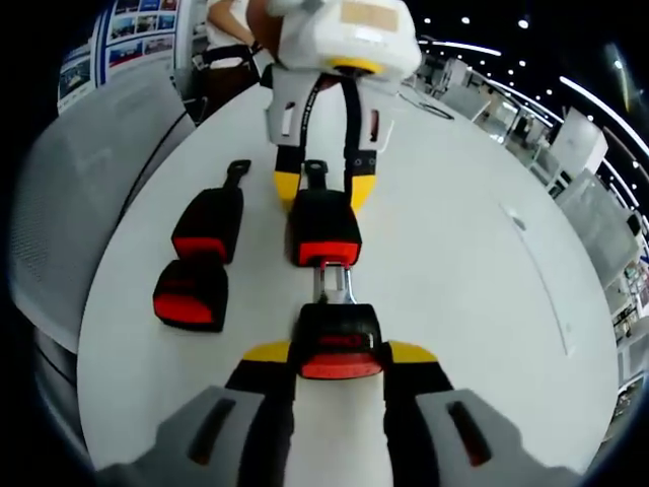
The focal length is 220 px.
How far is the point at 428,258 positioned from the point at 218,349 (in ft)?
0.638

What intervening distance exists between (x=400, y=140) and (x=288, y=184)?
0.314 meters

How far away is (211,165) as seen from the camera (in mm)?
239

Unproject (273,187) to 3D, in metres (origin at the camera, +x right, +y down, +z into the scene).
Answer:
(-0.065, -0.067, 0.224)

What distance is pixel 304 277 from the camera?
0.163 m

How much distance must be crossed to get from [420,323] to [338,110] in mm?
495

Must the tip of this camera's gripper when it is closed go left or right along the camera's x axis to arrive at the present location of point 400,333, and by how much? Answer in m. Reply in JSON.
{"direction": "right", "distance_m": 0.046}

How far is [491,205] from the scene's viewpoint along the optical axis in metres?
0.292

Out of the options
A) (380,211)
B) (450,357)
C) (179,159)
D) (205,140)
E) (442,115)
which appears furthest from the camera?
(442,115)

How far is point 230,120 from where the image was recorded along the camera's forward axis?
0.350m

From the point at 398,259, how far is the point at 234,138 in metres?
0.309

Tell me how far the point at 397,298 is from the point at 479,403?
11.8 cm

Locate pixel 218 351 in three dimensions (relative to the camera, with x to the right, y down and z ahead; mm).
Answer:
(-76, 69, 117)

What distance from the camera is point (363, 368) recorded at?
0.106 meters

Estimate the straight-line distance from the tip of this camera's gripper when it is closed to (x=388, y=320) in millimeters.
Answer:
46

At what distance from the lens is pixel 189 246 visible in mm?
135

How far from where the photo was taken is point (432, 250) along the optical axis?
201 mm

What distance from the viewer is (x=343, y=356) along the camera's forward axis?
0.344ft

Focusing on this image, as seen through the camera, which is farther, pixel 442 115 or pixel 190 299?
pixel 442 115

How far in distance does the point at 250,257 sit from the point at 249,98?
55.0cm

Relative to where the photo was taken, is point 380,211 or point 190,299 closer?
point 190,299

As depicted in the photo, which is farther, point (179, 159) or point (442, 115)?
point (442, 115)

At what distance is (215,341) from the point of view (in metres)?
0.120

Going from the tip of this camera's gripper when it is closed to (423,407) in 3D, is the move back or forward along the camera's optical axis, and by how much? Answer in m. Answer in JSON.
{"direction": "back", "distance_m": 0.076}

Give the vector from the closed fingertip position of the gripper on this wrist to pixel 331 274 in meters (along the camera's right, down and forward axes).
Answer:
(-0.005, -0.041, 0.040)

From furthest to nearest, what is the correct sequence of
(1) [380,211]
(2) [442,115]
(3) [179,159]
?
(2) [442,115] > (3) [179,159] > (1) [380,211]

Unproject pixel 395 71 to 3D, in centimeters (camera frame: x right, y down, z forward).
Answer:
(4.1, -11.3, 9.8)
